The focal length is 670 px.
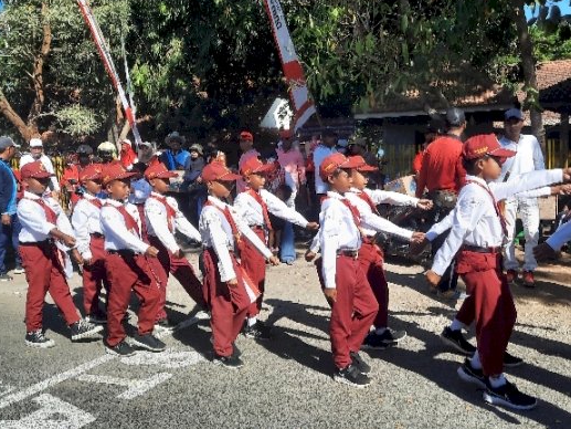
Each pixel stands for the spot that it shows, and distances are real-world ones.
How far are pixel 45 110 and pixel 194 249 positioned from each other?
27.9 ft

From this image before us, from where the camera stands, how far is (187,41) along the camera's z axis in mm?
14465

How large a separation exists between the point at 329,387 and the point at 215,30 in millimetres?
10153

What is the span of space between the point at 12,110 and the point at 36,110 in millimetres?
553

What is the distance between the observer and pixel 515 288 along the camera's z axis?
300 inches

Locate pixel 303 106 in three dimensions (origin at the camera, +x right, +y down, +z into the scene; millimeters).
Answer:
(225, -1365, 8464)

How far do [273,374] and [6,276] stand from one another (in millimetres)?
5708

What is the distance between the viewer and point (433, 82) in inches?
440

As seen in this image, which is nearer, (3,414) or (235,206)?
(3,414)

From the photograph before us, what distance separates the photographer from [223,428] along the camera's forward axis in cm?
440

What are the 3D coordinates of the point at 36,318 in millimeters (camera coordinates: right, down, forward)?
(-2419, 1017, 6555)

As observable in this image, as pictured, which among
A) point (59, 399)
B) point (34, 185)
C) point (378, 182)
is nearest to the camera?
point (59, 399)

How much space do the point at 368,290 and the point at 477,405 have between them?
1.24 meters

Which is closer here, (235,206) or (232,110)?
(235,206)

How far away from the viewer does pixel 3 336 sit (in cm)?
691

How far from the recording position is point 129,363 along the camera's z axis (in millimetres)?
5935

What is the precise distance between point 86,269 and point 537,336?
14.9ft

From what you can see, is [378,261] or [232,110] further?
[232,110]

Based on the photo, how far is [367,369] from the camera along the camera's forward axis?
5.30m

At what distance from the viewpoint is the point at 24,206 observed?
6433 millimetres

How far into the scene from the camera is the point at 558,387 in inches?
192

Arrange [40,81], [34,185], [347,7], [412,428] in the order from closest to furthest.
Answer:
1. [412,428]
2. [34,185]
3. [347,7]
4. [40,81]

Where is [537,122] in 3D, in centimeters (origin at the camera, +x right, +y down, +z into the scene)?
(344, -126, 907)
